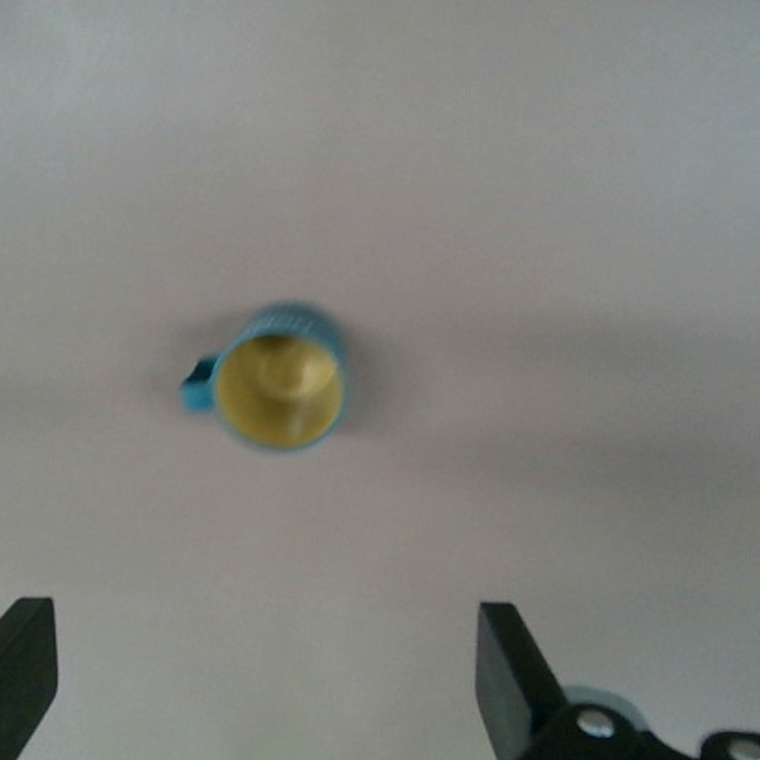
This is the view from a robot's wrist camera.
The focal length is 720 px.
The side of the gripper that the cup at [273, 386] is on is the left.
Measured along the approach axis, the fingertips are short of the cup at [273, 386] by 14.4in.
